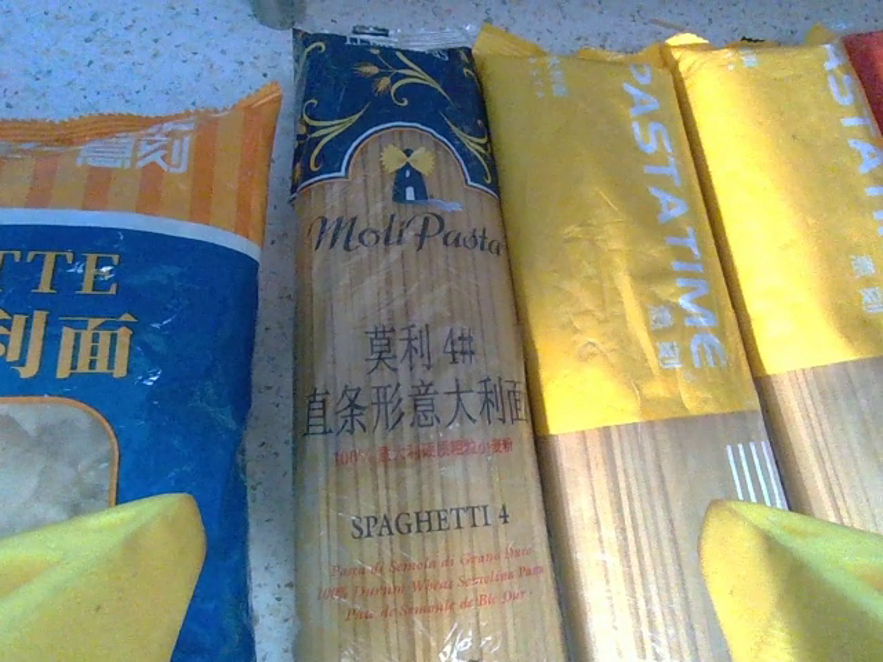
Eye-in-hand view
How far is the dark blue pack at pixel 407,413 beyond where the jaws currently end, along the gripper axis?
6.1 cm
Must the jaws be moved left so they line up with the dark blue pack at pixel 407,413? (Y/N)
Y
